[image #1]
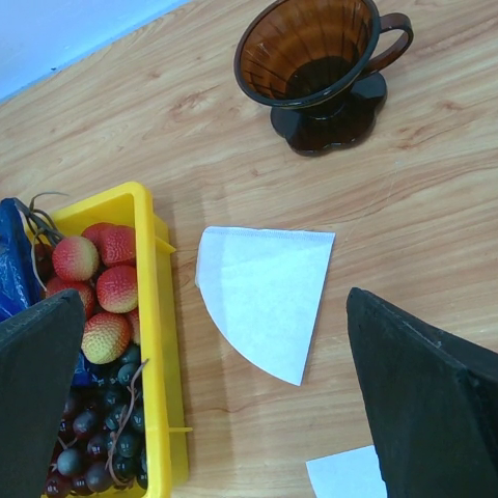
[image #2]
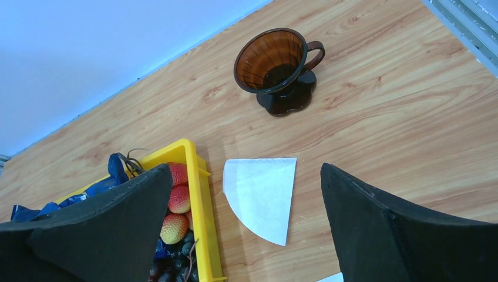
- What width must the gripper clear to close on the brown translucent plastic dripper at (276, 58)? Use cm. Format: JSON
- {"result_cm": 12}
